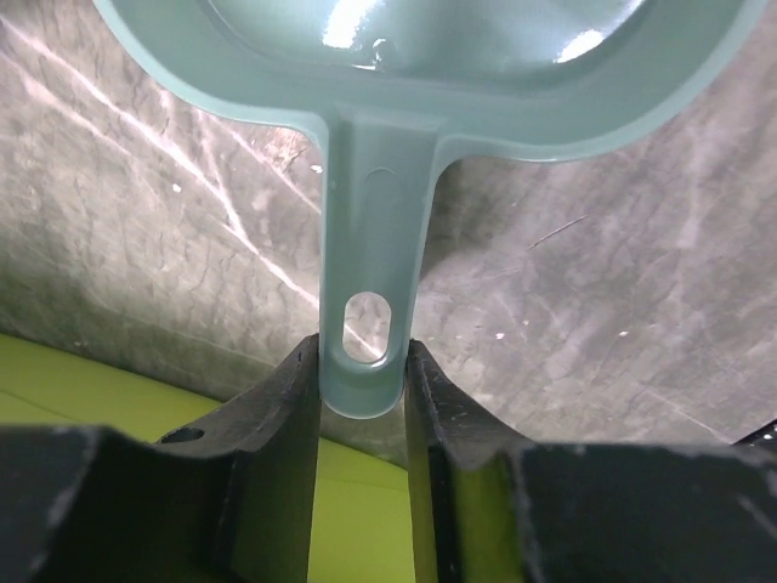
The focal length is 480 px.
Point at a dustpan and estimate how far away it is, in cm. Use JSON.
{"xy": [403, 88], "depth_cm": 11.7}
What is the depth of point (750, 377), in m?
0.18
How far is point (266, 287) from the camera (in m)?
0.18
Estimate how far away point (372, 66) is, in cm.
12.2
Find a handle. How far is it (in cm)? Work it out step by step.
Pixel: (379, 191)
Endpoints: (322, 265), (418, 273)
Apparent span = √((418 - 322)² + (273 - 265)²) = 96 px
True span ≈ 2.4 cm
Distance = focal length × true span / apparent span = 480 × 2.4 / 96 = 12.0 cm
